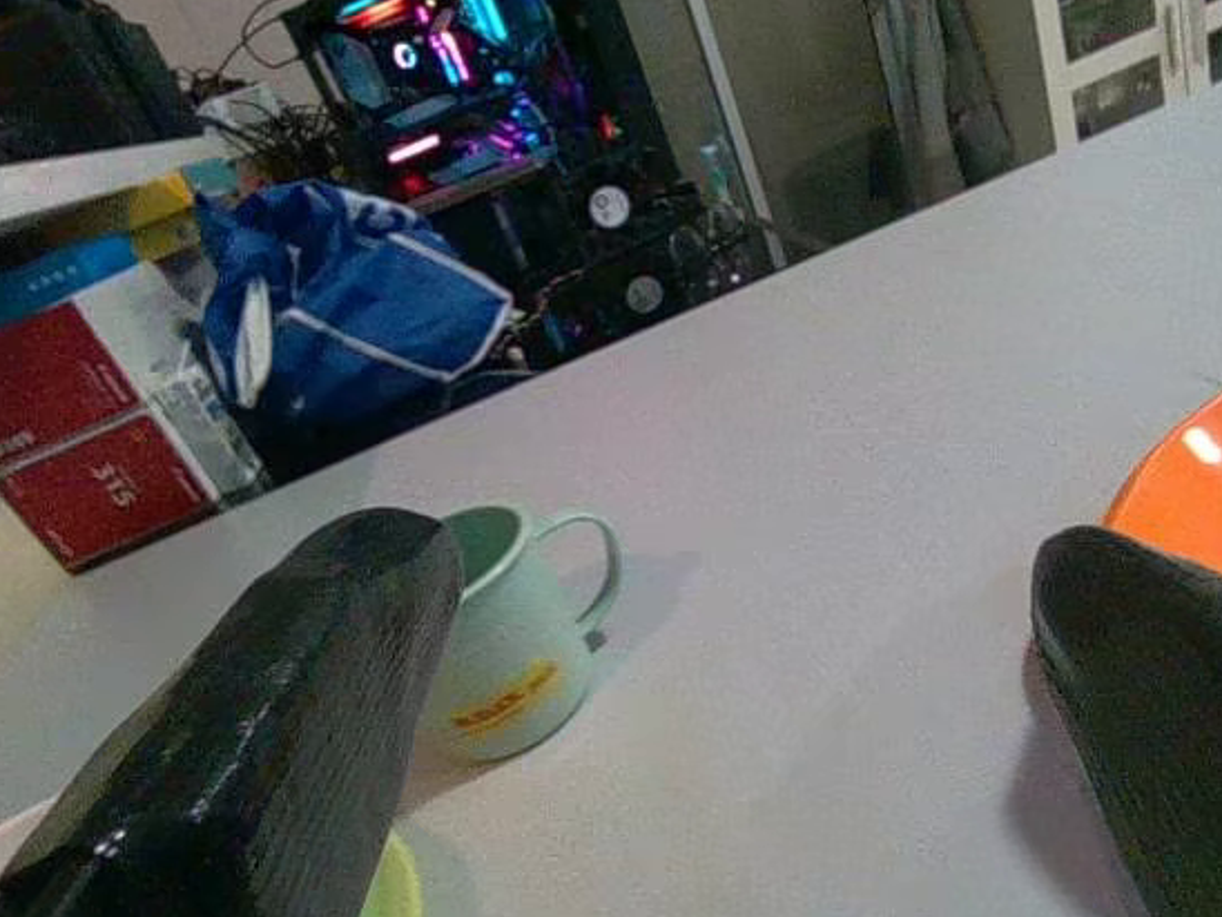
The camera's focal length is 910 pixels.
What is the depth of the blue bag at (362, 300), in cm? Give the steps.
Physical span ≈ 27.0 cm
Endpoints: (205, 307), (510, 295)
Apparent span = √((510 - 205)² + (307 - 295)²) = 305 px
Depth = focal length × physical span / apparent span = 910 × 27.0 / 305 = 80.6 cm
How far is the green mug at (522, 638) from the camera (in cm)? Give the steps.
Physical span ≈ 9.1 cm
Endpoints: (509, 755), (535, 524)
Apparent span = √((535 - 509)² + (755 - 524)²) = 232 px
Depth = focal length × physical span / apparent span = 910 × 9.1 / 232 = 35.7 cm
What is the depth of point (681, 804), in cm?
30.6
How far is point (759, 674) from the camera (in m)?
0.346
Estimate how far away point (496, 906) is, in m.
0.296
